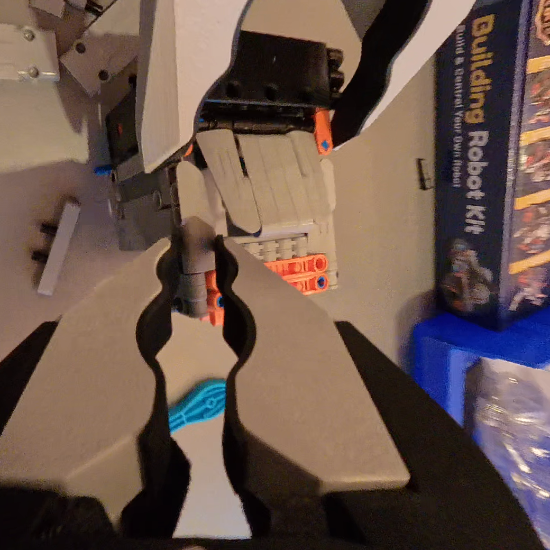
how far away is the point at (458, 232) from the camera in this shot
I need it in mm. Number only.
358
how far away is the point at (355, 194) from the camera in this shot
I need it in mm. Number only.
326
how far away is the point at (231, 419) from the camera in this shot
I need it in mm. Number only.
73
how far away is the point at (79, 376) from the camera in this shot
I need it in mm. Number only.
74
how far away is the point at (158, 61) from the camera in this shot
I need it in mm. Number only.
105
